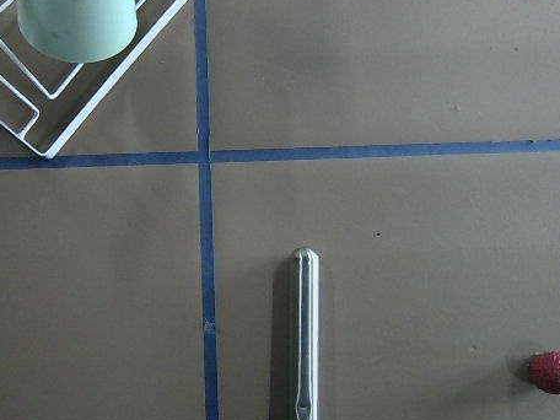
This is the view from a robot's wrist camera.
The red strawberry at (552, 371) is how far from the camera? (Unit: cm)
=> 42.7
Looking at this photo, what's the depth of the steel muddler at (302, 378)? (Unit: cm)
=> 42.1
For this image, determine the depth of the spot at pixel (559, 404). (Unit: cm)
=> 45.0
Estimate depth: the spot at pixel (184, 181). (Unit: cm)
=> 45.0
